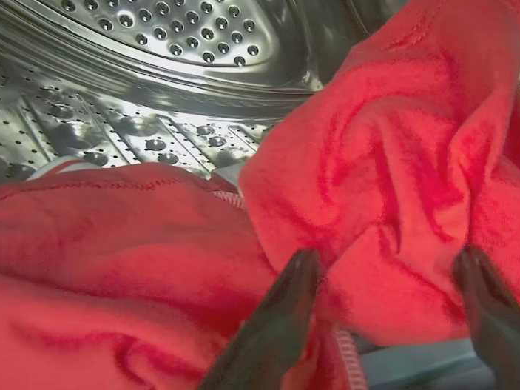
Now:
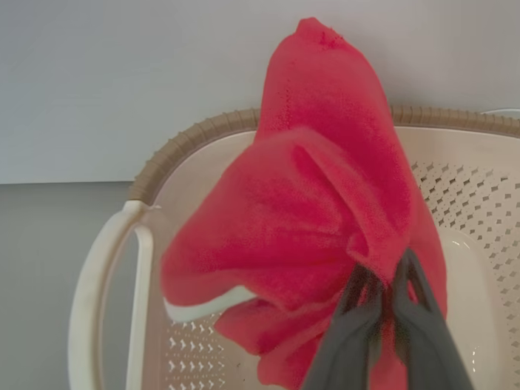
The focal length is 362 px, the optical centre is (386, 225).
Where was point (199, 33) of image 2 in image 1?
out of view
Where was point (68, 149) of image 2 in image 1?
out of view
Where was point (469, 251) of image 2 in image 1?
out of view
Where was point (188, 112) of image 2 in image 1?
out of view
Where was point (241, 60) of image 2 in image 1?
out of view
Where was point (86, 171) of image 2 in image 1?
out of view
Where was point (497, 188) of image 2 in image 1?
out of view
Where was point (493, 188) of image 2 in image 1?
out of view
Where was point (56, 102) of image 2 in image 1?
out of view
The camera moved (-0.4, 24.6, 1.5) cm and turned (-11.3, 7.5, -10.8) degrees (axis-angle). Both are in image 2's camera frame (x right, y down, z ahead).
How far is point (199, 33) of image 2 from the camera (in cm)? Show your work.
Same point in image 1: out of view, so can't triangulate
Estimated depth ~ 18.2 cm
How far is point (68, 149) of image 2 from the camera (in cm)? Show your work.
Same point in image 1: out of view, so can't triangulate
Estimated depth ~ 25.9 cm
